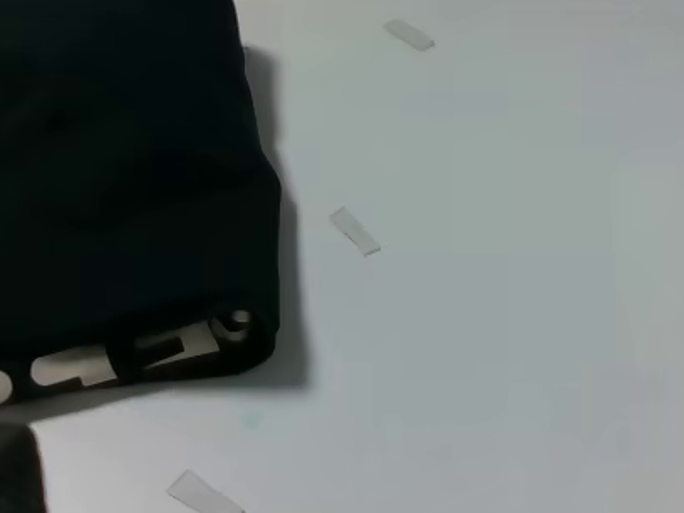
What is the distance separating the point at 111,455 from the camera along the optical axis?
1.369 ft

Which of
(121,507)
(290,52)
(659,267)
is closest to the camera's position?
(121,507)

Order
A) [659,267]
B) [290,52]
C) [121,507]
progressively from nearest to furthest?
[121,507] < [659,267] < [290,52]

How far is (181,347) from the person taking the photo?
43.1cm

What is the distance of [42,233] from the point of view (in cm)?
45.7

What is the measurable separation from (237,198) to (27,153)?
0.104 meters

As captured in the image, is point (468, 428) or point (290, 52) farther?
point (290, 52)

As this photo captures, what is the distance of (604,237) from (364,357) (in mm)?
134

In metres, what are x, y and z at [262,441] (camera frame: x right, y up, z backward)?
(-0.032, -0.075, -0.419)

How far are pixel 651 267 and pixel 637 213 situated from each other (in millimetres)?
34

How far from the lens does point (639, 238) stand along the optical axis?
1.587 ft

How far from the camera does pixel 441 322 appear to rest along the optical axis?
0.455m

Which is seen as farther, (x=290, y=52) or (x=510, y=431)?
(x=290, y=52)

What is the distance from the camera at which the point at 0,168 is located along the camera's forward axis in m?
0.478

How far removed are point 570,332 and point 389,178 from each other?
12.2 centimetres

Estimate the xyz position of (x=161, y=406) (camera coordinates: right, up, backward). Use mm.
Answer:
(-74, -62, -431)

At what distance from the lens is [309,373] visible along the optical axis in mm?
439

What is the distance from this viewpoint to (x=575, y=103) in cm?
54.4

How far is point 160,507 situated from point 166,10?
237 millimetres

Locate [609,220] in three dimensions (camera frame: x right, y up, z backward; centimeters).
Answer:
(13.0, 1.8, -49.1)

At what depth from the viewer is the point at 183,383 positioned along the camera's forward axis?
0.438 meters

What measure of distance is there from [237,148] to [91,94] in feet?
0.236
